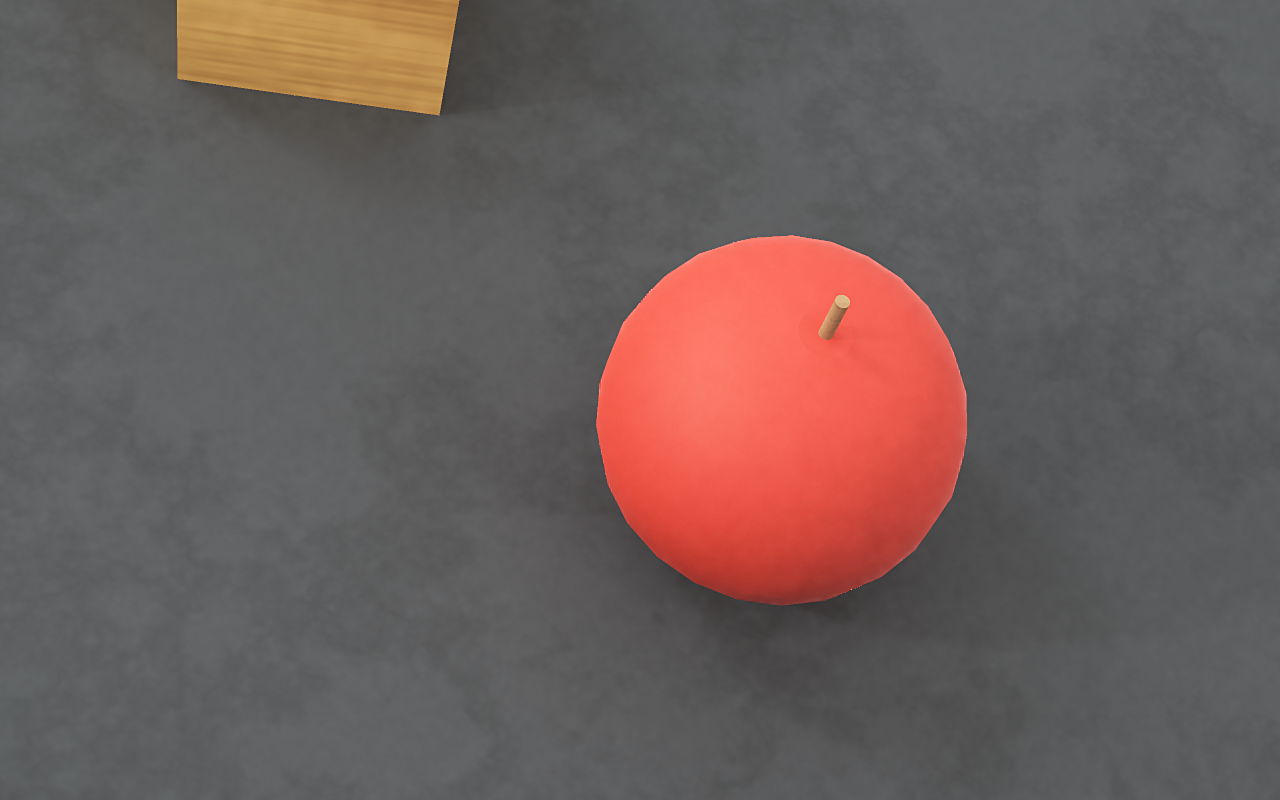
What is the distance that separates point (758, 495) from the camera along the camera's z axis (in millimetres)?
335

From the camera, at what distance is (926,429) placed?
1.123 feet

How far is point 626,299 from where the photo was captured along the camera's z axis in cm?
40.7

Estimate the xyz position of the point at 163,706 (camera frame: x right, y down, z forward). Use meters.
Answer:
(-0.081, 0.052, 0.349)

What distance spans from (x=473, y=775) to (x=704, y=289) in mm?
92

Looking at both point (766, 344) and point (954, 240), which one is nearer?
point (766, 344)

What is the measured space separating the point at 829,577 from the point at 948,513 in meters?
0.06

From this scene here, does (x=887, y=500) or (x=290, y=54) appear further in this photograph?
(x=290, y=54)

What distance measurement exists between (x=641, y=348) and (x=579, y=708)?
0.07 meters

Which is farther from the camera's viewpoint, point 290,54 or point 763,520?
point 290,54

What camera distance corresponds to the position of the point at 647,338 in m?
0.35

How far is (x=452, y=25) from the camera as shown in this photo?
39.5 centimetres

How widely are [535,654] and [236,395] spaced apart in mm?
74

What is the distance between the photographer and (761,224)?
0.42m

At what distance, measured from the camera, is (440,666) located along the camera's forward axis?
1.189 feet

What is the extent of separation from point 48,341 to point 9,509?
0.04 metres

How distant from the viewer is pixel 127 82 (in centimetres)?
41.0

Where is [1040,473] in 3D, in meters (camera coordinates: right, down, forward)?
(0.079, 0.014, 0.406)

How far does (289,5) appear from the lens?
0.39 m

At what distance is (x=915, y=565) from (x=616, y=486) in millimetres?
68

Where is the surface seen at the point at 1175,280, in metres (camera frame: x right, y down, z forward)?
(0.113, -0.025, 0.435)
